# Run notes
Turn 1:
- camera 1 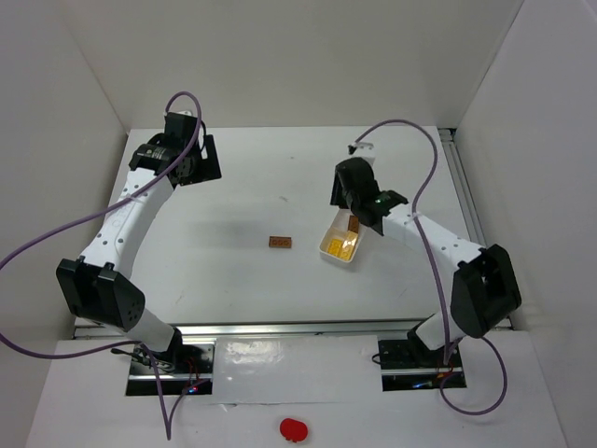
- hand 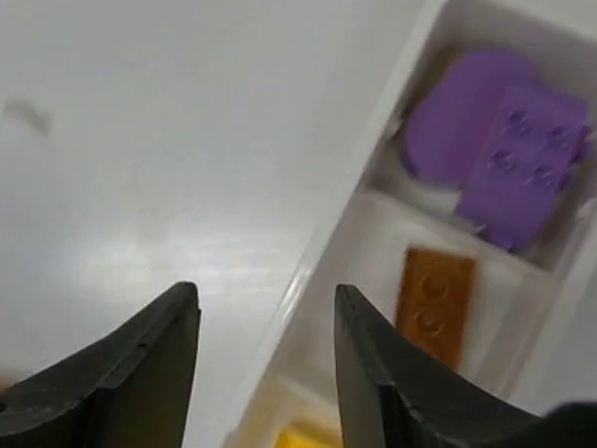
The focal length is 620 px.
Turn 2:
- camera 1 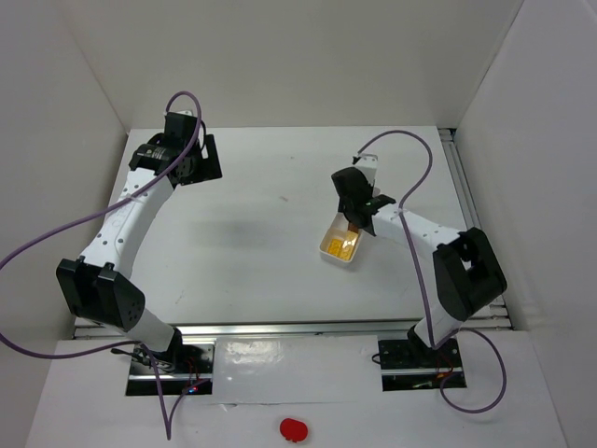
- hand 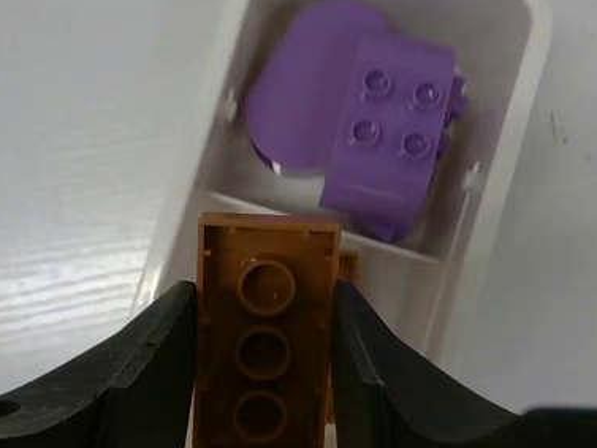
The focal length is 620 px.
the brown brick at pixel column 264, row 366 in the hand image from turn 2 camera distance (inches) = 5.3
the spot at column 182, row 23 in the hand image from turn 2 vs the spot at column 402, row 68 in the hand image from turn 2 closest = spot at column 402, row 68 in the hand image from turn 2
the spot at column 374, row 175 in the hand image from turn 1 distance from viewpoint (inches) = 11.8
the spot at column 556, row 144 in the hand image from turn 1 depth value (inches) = 9.4
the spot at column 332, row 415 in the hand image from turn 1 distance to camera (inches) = 11.6
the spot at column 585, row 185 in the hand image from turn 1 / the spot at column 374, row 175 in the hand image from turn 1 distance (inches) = 3.7
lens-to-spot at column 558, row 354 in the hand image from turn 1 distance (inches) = 11.3
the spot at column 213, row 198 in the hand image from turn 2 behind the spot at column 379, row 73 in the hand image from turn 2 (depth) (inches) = 1.5
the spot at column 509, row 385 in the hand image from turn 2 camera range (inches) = 9.7
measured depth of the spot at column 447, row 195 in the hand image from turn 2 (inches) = 8.8
